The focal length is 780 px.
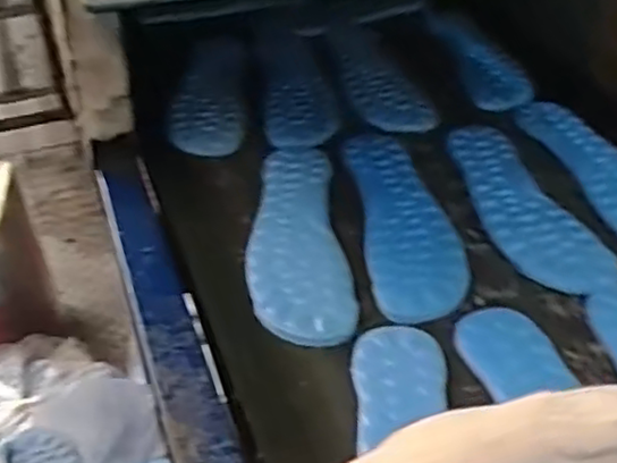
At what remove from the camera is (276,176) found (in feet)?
2.44

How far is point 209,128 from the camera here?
0.81 m

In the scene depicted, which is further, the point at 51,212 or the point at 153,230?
the point at 51,212

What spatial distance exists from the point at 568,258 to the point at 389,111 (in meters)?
0.27

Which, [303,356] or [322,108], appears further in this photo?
[322,108]

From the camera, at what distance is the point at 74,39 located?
644mm

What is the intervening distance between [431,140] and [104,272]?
990mm

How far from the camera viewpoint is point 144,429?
3.286 feet

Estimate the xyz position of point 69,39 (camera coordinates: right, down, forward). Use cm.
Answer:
(-19.8, -15.9, 64.8)

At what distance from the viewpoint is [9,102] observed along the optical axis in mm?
1897

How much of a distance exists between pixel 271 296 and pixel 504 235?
215mm

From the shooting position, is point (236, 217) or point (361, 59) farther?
point (361, 59)

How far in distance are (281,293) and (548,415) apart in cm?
37.4

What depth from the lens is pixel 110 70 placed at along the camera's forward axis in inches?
26.77

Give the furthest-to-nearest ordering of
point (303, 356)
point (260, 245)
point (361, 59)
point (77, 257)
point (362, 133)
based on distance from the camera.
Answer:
point (77, 257) → point (361, 59) → point (362, 133) → point (260, 245) → point (303, 356)

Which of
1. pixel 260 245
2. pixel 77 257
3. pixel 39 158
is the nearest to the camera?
pixel 260 245

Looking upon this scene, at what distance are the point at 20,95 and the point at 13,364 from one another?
0.92 m

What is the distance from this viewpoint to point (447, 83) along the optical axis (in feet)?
2.96

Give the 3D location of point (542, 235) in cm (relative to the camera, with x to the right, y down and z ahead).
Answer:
(20.3, 0.3, 67.0)

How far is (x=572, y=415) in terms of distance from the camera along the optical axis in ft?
0.83

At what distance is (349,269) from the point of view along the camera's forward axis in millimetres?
654

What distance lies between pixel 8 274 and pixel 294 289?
83.5 centimetres

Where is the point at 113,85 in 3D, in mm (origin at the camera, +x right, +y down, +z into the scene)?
(-172, -129, 689)
